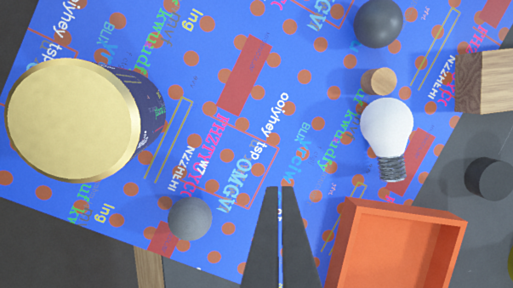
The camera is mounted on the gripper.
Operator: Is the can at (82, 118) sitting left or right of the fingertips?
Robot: left
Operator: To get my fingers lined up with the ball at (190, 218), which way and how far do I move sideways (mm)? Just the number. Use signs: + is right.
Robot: -75
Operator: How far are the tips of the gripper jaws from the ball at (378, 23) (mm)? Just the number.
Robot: 233
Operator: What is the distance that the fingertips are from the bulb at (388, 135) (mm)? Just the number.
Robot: 222
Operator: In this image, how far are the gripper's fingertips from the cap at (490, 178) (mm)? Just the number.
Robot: 334
